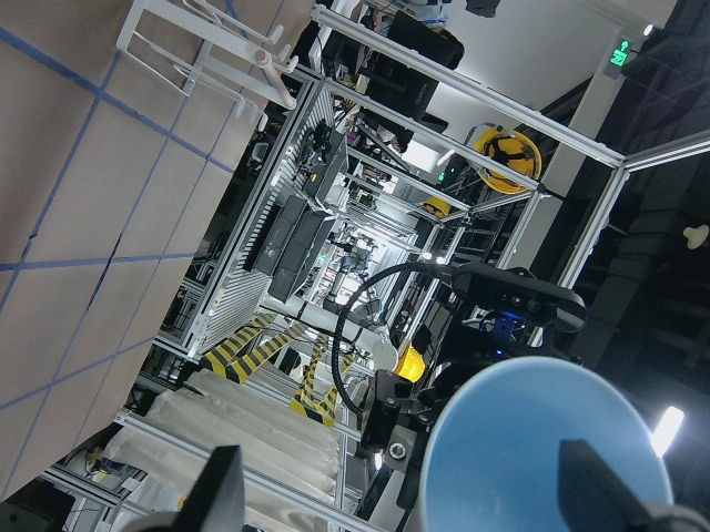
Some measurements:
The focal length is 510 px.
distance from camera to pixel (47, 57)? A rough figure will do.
Approximately 21 inches.
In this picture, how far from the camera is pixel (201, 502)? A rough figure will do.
It's roughly 5 inches from the lens.
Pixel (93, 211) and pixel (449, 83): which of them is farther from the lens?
Pixel (449, 83) is deeper.
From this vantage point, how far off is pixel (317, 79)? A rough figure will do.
It's roughly 73 inches from the lens.
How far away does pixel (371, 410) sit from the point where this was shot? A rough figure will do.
10 inches.
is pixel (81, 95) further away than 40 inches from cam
no
